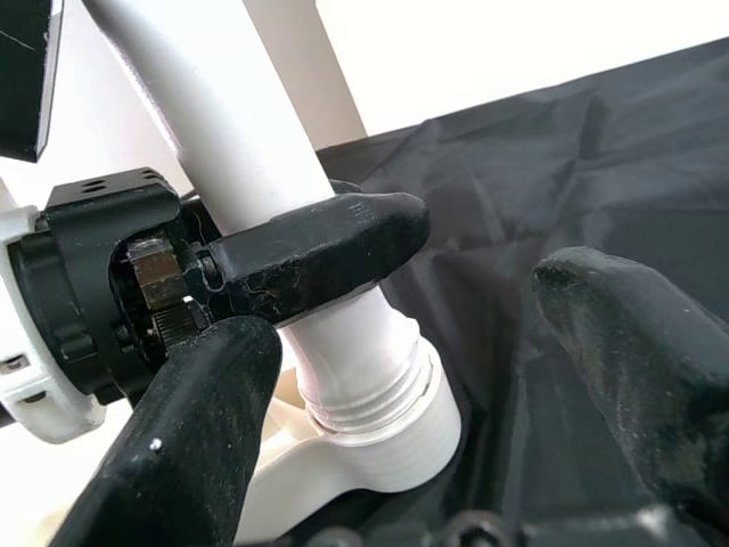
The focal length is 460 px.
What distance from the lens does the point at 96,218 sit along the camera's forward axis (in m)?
0.113

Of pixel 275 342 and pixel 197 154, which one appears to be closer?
pixel 275 342

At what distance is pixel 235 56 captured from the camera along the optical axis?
0.440 feet

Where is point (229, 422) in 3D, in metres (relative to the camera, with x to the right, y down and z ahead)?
(-0.022, 0.025, 0.076)

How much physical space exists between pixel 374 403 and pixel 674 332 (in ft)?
0.399

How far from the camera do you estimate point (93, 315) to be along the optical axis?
109mm

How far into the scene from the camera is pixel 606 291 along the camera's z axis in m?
0.078

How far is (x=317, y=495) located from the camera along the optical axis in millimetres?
187

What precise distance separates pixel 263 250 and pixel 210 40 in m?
0.065

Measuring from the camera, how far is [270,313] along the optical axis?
11.5 centimetres

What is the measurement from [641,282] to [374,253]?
64 millimetres

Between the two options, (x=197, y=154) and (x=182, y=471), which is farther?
(x=197, y=154)

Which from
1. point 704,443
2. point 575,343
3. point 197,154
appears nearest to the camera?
point 704,443

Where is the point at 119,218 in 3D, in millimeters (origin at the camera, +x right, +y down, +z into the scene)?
(-61, -13, 114)

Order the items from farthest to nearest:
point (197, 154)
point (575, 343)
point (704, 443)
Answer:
point (197, 154) → point (575, 343) → point (704, 443)

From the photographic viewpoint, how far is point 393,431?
0.174 m

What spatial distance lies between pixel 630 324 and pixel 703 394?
0.015 m

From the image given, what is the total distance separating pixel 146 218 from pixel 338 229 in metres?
0.048

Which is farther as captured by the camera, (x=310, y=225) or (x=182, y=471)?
(x=310, y=225)

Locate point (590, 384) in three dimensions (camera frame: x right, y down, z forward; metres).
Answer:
(0.043, 0.022, 0.088)

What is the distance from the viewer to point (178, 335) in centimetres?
11.4

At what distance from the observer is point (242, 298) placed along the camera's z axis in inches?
4.37

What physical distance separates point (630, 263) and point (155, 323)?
105 millimetres
